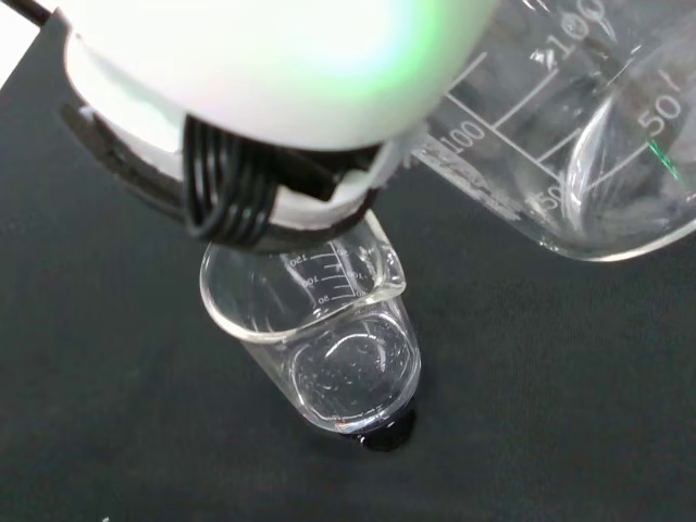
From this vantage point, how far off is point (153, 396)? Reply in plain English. Estimated at 33.0 cm.
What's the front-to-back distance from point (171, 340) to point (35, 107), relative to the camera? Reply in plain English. Around 15.1 cm deeper.
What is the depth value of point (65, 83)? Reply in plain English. Estimated at 50.7 cm.
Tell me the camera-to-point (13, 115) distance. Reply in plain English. It's about 49.8 cm away.
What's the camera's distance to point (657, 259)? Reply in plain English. About 31.0 cm from the camera.
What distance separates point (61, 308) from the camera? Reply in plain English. Depth: 37.7 cm.
